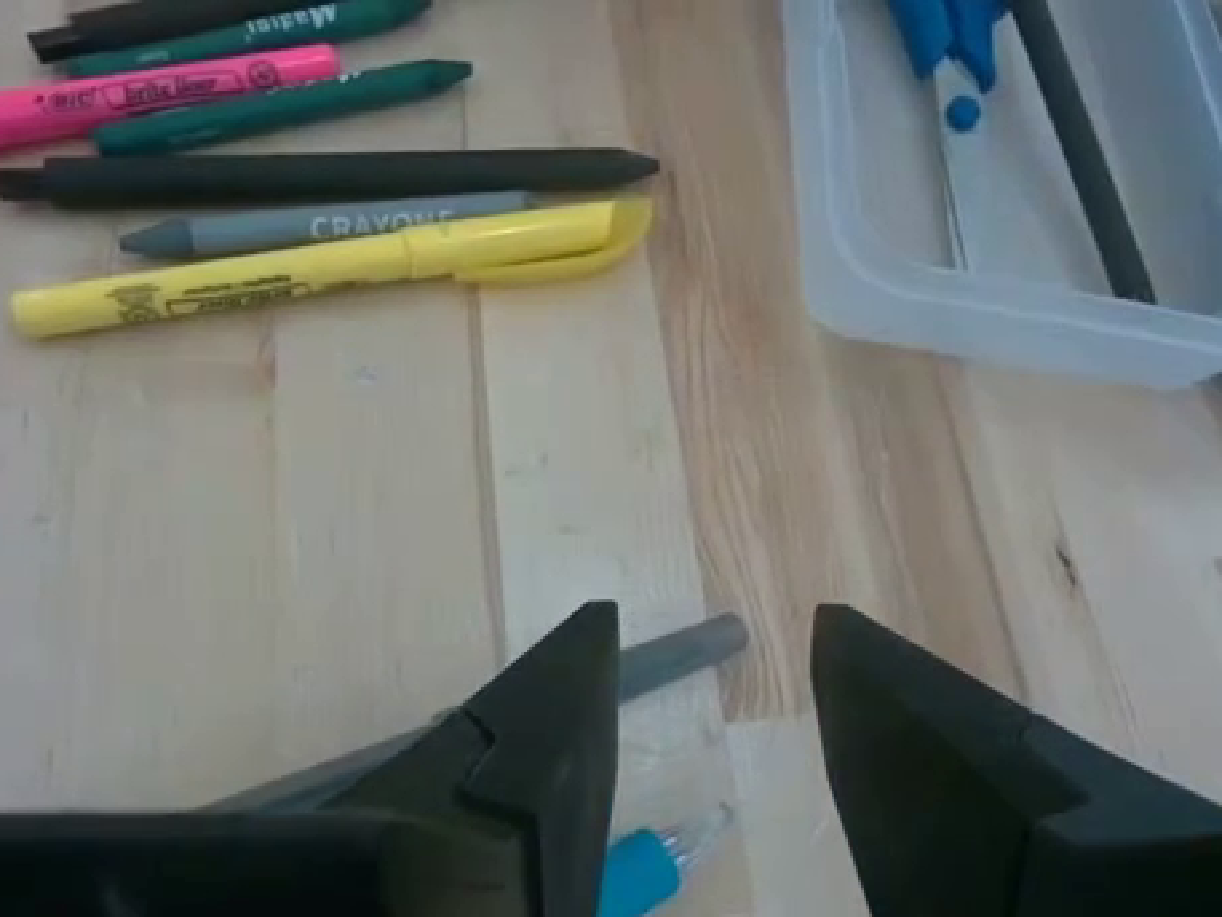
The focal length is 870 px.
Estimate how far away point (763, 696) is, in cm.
18.6
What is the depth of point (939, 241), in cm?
24.8
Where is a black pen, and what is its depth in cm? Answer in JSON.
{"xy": [327, 183], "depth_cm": 19.8}
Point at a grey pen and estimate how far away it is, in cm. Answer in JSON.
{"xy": [677, 656], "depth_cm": 18.0}
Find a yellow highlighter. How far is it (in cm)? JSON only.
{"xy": [327, 268], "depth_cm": 18.5}
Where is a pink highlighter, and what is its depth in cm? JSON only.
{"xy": [44, 132], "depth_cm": 18.0}
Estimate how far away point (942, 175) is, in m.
0.256
